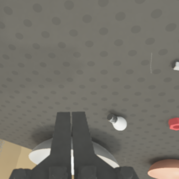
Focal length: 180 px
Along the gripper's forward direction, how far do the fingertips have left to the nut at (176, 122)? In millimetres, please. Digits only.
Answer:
116
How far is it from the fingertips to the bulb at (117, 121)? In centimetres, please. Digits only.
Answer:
18.5
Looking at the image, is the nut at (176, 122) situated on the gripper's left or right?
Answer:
right
